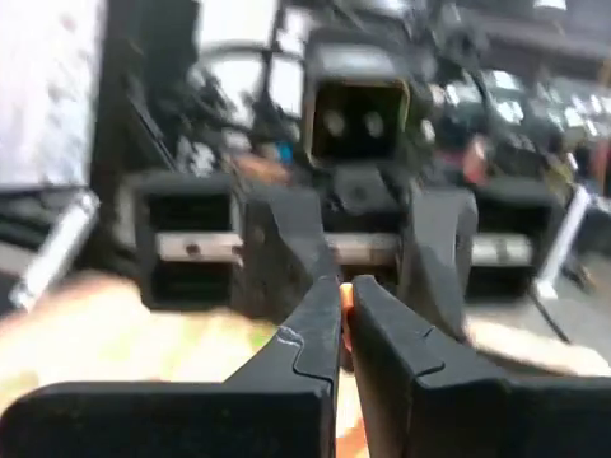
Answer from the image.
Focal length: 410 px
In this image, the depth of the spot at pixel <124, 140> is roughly 50.5 centimetres.
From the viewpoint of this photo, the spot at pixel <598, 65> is 336.9 centimetres away.
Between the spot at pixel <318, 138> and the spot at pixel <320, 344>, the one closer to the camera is the spot at pixel <320, 344>.
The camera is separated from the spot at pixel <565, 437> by 3.6 centimetres.
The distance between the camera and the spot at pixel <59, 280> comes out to 52.3 centimetres.
